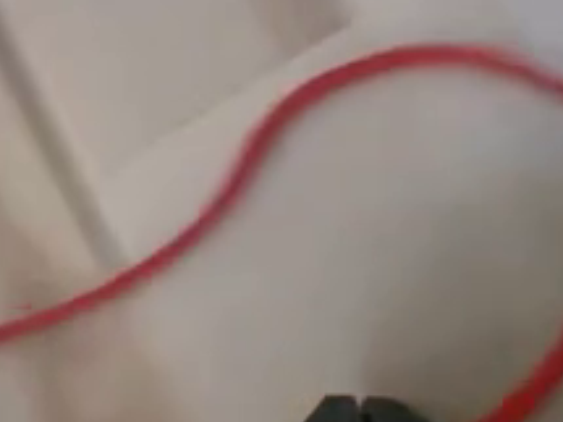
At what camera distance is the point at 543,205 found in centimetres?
9.9

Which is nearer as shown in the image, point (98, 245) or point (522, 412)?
point (522, 412)

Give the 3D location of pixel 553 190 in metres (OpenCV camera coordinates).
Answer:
(0.032, -0.002, 0.099)

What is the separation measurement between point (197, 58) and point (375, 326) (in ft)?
0.14

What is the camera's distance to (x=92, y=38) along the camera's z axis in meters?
0.12

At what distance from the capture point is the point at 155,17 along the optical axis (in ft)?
0.39

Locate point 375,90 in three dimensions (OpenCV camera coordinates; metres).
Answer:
(0.012, -0.015, 0.107)

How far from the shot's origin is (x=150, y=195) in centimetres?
11.8

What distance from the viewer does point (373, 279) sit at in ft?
0.35

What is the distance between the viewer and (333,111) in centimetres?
10.9

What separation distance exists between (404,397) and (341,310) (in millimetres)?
14

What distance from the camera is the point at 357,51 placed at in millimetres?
108

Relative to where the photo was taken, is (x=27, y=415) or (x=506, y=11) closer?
(x=506, y=11)

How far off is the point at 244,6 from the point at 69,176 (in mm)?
35

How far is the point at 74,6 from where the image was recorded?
0.12m

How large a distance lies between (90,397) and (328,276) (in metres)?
0.04
